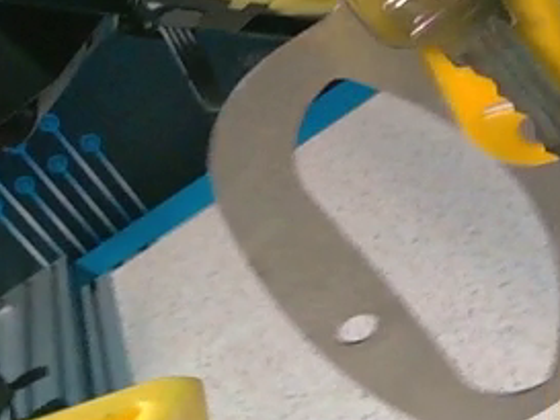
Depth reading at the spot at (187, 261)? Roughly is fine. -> 721 millimetres
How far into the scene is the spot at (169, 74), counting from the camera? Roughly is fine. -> 790 millimetres
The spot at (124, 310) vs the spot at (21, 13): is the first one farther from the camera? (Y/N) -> Y
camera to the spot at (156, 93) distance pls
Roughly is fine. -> 796 millimetres
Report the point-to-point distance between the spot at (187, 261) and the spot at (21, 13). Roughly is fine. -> 475 millimetres
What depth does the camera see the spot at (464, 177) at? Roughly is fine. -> 609 millimetres
